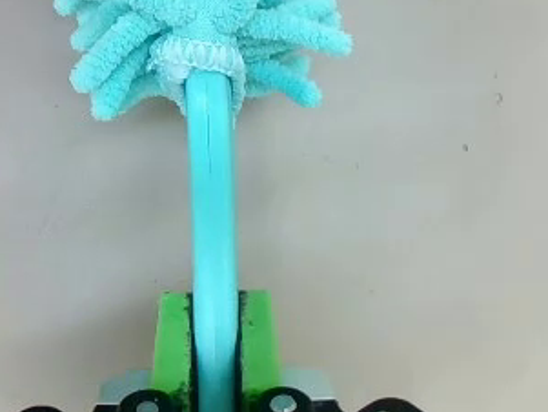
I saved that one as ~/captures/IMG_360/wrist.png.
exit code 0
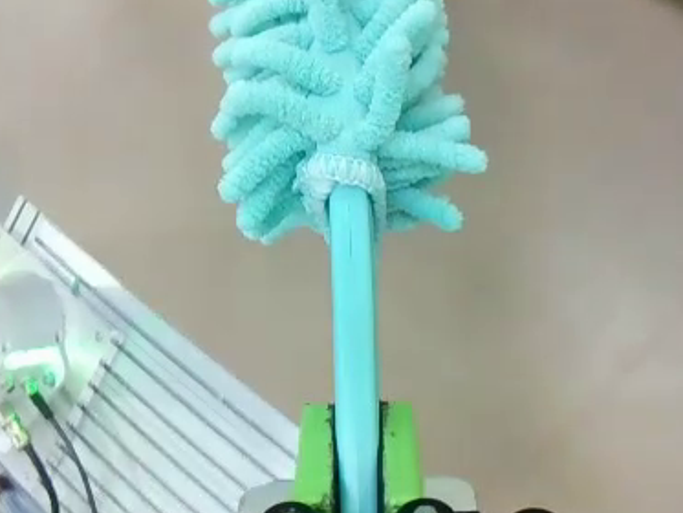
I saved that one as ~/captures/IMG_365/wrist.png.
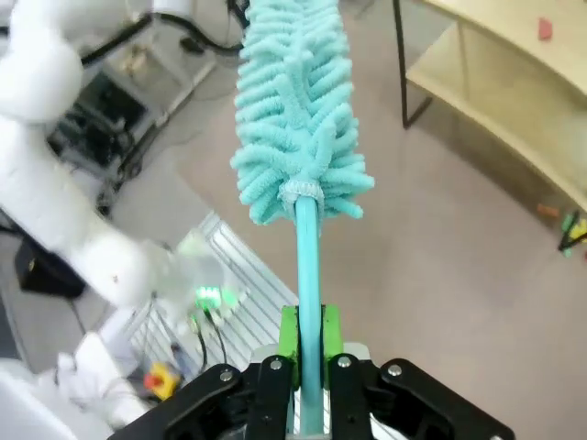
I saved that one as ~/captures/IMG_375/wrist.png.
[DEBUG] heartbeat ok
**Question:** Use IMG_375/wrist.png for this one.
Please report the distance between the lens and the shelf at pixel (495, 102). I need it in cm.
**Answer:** Depth: 42.3 cm.

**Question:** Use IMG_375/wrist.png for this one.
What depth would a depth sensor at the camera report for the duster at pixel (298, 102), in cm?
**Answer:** That's 14.5 cm.

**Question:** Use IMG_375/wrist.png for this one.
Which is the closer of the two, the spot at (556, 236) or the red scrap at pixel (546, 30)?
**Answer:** The red scrap at pixel (546, 30) is nearer the lens.

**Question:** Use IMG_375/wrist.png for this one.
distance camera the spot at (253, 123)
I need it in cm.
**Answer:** The camera is 14.9 cm from the spot at (253, 123).

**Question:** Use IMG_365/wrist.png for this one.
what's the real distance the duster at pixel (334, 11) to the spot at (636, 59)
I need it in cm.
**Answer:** About 37.5 cm, straight-line.

